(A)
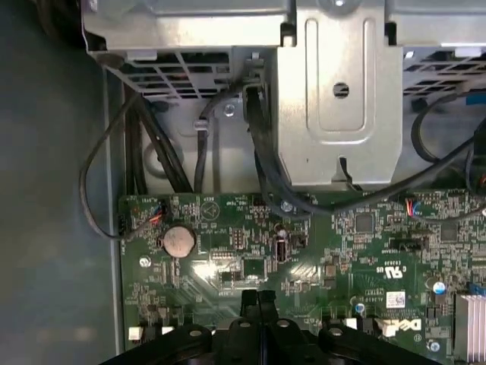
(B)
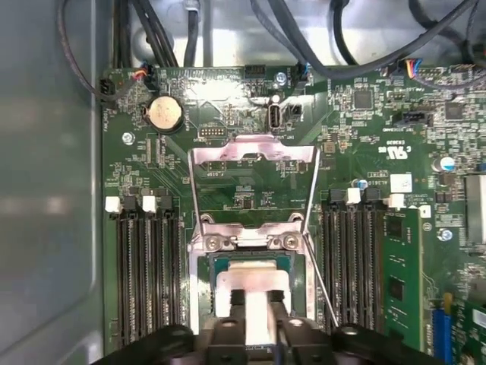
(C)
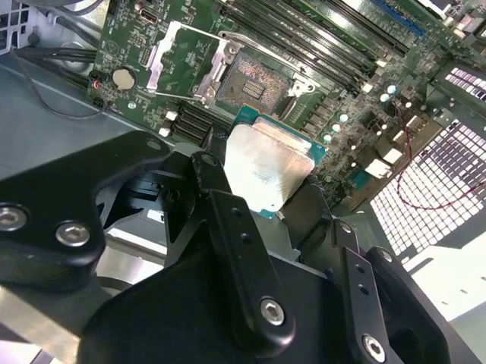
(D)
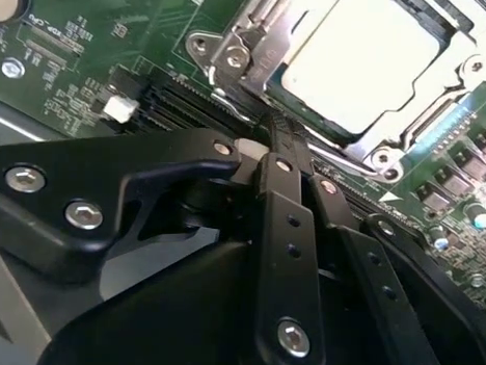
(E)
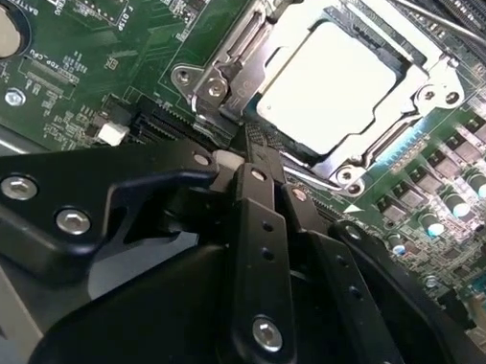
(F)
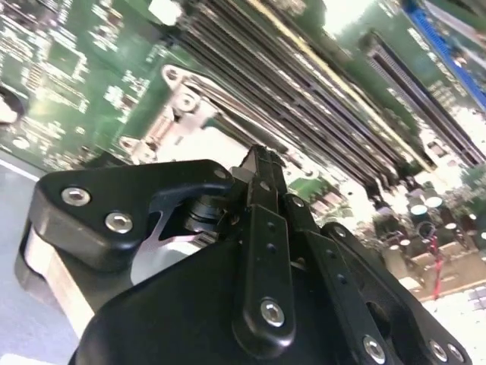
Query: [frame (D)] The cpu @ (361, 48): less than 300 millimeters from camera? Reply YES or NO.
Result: YES
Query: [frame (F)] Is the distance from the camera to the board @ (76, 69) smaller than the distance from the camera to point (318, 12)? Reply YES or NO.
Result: NO
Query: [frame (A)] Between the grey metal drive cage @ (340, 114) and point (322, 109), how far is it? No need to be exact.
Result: ~7 millimeters
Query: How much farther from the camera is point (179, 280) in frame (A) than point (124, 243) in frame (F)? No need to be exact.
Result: 134 millimeters
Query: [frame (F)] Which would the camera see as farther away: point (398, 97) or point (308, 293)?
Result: Point (398, 97)
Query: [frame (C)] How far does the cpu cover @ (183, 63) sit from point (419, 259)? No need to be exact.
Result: ~261 millimeters
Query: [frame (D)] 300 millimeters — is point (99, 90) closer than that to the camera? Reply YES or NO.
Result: YES
